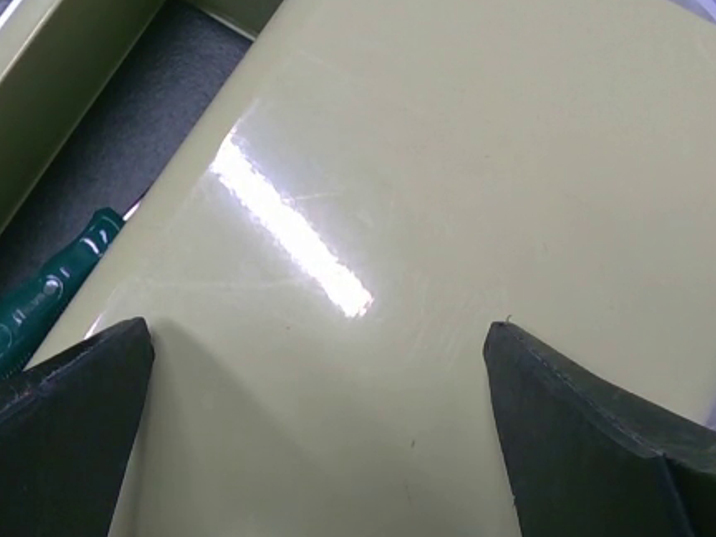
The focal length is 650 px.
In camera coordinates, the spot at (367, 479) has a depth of 146 mm.
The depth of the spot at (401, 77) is 163 mm.
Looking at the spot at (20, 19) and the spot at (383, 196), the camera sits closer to the spot at (383, 196).
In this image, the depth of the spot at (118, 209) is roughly 259 mm.
